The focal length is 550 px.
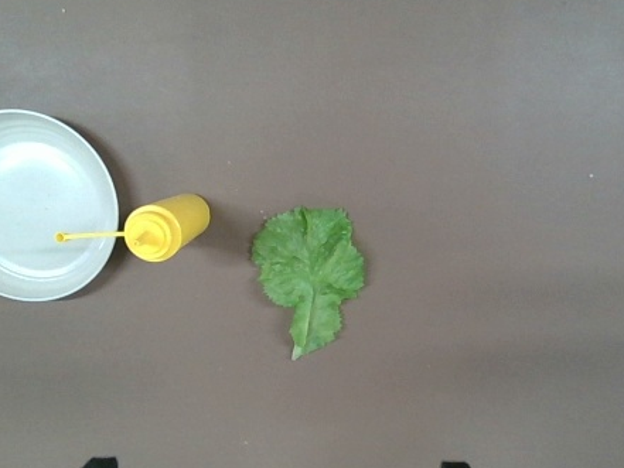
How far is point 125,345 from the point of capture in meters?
0.617

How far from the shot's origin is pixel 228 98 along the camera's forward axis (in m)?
0.576

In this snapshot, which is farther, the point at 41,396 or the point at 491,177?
the point at 41,396

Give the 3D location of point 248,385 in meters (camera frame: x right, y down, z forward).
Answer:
(-0.073, 0.175, 0.622)

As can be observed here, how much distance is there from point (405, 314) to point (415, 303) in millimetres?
17

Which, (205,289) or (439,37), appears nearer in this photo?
(439,37)

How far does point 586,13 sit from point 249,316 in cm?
46.9

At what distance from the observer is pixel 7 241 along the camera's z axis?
594 mm

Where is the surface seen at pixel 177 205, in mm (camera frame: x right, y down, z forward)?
(-120, -24, 493)

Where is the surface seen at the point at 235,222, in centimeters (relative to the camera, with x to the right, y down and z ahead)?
(-8.2, -1.1, 59.6)

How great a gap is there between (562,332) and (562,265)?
0.079 m

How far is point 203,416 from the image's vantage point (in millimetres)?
628

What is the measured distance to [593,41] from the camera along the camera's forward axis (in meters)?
0.562

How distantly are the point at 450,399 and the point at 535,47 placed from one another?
0.390 metres

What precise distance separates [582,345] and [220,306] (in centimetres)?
41.3

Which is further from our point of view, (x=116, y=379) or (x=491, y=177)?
(x=116, y=379)

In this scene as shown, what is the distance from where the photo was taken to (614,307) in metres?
0.601

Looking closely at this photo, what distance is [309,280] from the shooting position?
1.911ft

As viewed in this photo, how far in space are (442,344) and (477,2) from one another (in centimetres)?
36.0

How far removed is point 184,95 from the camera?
57.7 cm

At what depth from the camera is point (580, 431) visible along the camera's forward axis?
623mm
